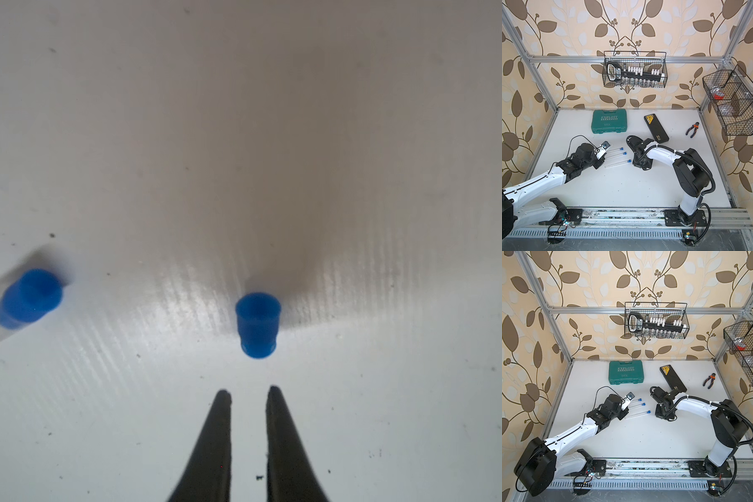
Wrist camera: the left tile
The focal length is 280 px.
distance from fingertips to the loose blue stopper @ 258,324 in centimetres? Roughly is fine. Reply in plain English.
approx 3 cm
